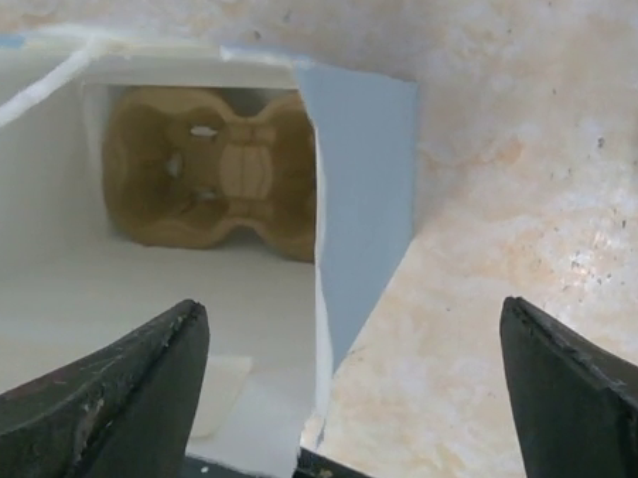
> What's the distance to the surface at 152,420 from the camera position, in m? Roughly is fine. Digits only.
0.11
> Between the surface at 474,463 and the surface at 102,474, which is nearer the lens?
surface at 102,474
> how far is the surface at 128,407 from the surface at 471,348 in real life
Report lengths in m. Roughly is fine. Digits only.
0.37
